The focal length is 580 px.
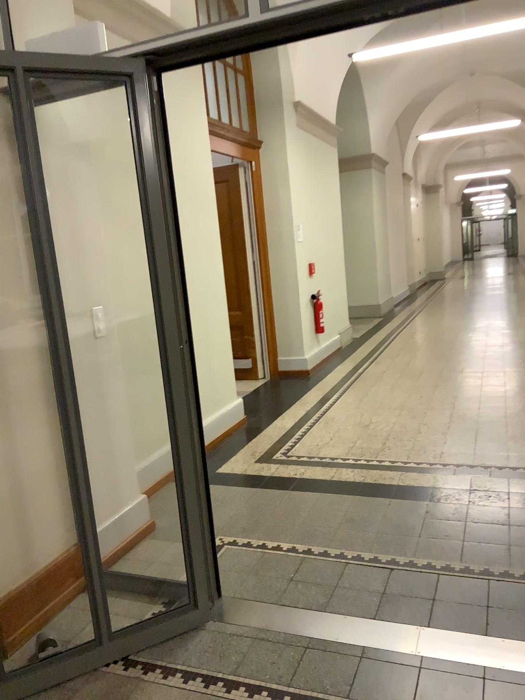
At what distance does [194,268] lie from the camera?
4.31 m

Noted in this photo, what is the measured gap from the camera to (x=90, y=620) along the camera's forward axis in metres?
2.15

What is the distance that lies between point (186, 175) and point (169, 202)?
2.29 meters

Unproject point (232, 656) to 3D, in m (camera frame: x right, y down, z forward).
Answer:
(-0.10, 1.12, 2.08)

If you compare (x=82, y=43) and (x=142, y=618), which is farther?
(x=142, y=618)

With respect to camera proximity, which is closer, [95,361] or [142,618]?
[95,361]

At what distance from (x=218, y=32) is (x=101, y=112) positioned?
1.60ft

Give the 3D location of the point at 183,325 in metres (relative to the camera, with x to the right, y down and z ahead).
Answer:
(-0.29, -0.06, 2.19)

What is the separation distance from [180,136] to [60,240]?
261 cm

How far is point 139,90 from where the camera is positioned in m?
1.98

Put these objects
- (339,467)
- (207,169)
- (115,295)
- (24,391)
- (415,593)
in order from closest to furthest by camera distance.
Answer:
(115,295) < (24,391) < (415,593) < (339,467) < (207,169)

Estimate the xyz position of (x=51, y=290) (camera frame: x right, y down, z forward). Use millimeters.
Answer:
(-681, -171, 1896)

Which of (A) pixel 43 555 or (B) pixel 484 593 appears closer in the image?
(A) pixel 43 555

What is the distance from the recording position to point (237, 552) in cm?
281

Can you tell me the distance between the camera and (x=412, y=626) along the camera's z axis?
2148 mm

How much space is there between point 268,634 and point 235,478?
1619 mm

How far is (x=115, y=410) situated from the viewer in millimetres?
2107

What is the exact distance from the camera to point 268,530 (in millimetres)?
3012

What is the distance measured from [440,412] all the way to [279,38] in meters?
3.40

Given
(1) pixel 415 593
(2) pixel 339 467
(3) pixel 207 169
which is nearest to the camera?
(1) pixel 415 593

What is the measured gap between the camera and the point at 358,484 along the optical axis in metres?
3.48

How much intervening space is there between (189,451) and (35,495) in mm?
582

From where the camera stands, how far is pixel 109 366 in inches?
80.7
